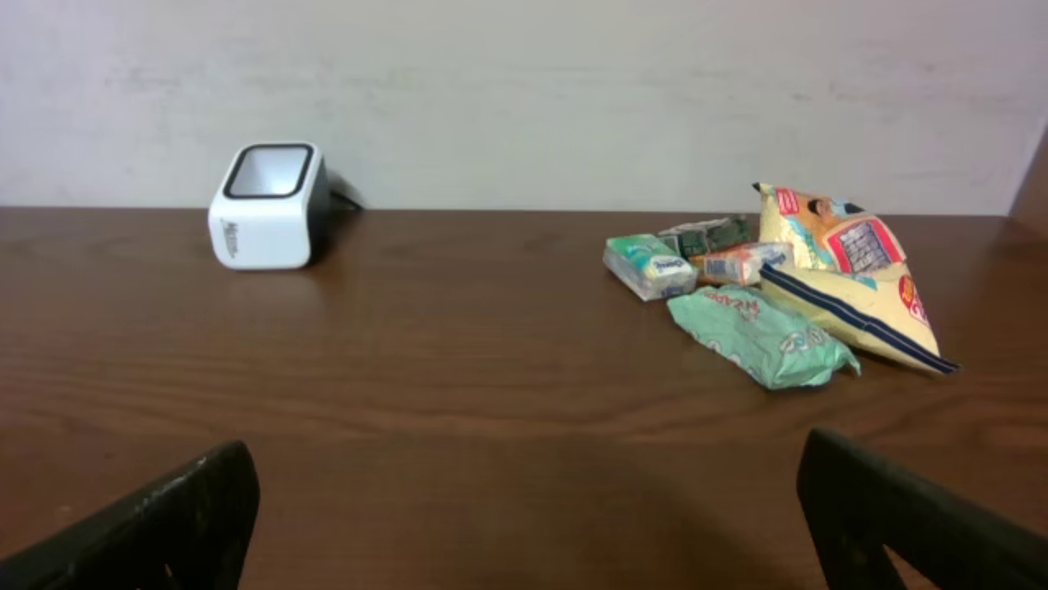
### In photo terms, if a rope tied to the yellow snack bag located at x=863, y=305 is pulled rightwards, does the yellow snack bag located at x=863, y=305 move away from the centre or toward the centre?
Away from the centre.

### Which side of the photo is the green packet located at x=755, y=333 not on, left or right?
Left.

